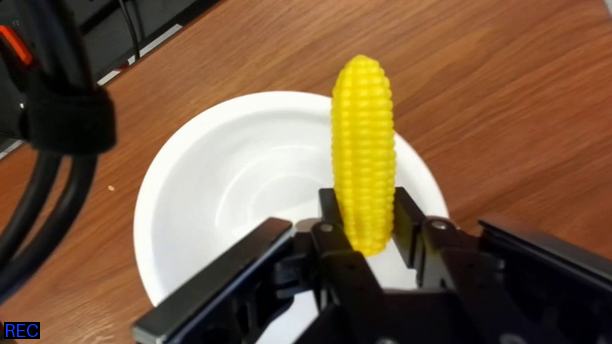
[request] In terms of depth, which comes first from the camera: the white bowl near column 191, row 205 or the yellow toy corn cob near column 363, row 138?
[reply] the yellow toy corn cob
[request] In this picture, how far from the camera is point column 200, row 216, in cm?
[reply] 28.0 centimetres
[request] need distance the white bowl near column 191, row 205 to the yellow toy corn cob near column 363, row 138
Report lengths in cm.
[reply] 17.0 centimetres
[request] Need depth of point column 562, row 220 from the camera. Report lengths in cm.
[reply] 27.7 centimetres
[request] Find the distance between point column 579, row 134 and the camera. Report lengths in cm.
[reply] 26.4 centimetres
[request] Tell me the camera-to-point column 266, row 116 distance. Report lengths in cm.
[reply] 21.7 centimetres
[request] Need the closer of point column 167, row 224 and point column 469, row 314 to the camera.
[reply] point column 469, row 314
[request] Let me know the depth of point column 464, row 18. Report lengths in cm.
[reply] 25.8 centimetres
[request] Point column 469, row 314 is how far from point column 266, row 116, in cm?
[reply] 16.5 centimetres
